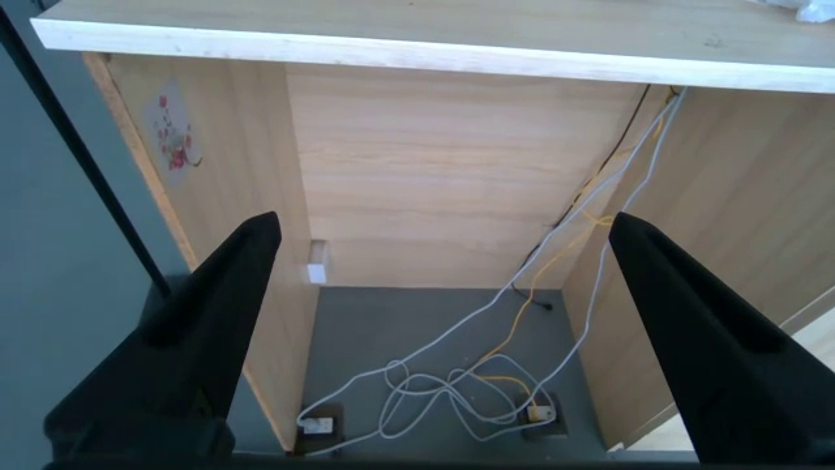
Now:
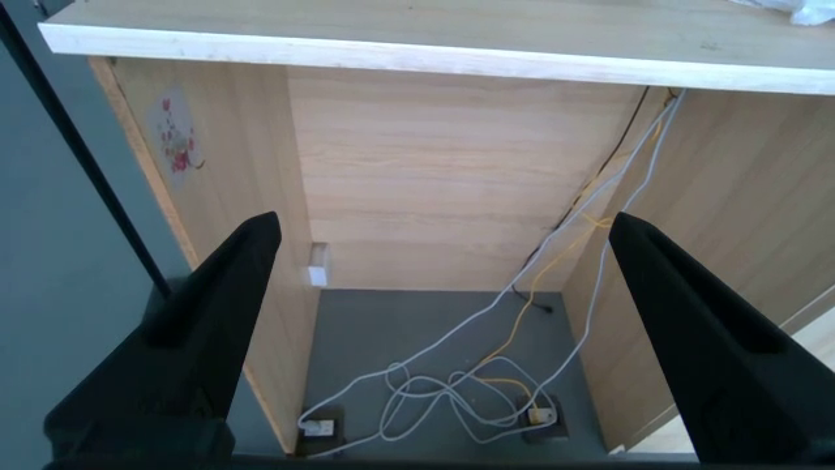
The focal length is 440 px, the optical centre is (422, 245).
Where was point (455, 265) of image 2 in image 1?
[455, 263]
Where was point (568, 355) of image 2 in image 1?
[567, 353]
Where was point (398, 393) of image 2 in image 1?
[397, 391]
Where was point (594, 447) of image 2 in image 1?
[593, 444]
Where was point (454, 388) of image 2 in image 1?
[453, 385]
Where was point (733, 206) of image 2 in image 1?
[734, 205]
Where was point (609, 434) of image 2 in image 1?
[608, 432]
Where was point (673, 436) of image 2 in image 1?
[672, 434]
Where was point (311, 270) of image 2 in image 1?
[310, 268]
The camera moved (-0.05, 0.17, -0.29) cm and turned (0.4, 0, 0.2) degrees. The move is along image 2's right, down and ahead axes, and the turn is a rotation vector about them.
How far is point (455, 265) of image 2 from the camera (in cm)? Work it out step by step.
Same point in image 1: (455, 263)
Lens distortion: small
Without the rotation = (455, 263) rotated by (-0.4, 0, -0.2) degrees = (455, 266)
Parallax in y = 266 - 265 = 1 px, too small to triangulate
Estimated depth ≈ 125.8 cm
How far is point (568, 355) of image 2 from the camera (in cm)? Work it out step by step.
Same point in image 1: (567, 353)
Lens distortion: small
Without the rotation = (567, 353) rotated by (-0.4, 0, -0.2) degrees = (568, 356)
Parallax in y = 356 - 355 = 1 px, too small to triangulate
Estimated depth ≈ 124.0 cm
